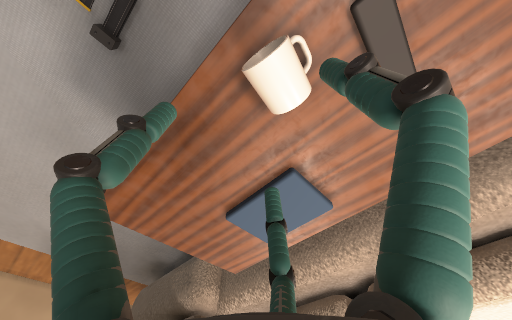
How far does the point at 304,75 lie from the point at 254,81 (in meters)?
0.084

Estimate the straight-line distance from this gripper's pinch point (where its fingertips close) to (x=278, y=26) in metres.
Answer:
0.269

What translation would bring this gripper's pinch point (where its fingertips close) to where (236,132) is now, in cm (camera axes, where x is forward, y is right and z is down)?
(28.8, -4.5, -4.1)

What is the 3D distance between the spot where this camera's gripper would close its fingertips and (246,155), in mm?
327

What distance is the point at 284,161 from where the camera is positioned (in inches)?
19.87

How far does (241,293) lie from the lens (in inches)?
40.57

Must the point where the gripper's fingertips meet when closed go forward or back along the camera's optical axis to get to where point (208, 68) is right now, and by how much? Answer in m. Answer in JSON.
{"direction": "forward", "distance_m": 0.206}

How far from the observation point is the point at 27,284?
1.744 metres

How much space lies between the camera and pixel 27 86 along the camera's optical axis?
30.18 inches

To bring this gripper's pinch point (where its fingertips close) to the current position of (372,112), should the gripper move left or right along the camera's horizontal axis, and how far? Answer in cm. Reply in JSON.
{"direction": "right", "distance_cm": 4.6}

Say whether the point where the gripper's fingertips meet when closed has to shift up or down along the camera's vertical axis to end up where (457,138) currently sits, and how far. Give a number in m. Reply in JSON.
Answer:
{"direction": "down", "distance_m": 0.017}

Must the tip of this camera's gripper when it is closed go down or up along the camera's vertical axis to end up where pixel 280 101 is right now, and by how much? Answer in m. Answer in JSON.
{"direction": "up", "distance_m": 0.075}

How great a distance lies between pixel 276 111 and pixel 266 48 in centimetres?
11.5

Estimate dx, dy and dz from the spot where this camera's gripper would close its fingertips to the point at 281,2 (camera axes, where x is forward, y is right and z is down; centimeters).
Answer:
(15.0, 4.2, -23.2)

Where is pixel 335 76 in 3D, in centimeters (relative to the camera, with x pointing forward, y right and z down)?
(11.1, 4.5, -4.8)

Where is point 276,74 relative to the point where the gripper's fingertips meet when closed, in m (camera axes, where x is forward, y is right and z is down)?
(0.131, 0.032, -0.107)

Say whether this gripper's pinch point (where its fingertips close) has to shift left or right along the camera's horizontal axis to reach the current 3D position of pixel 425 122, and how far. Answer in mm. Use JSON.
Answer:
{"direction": "right", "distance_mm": 48}

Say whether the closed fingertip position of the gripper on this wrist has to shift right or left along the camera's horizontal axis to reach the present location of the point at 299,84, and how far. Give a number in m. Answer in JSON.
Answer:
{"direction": "right", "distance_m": 0.071}

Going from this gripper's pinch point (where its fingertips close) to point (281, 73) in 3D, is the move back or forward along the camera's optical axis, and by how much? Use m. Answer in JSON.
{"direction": "forward", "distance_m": 0.131}

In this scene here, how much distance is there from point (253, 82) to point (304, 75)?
0.280 feet
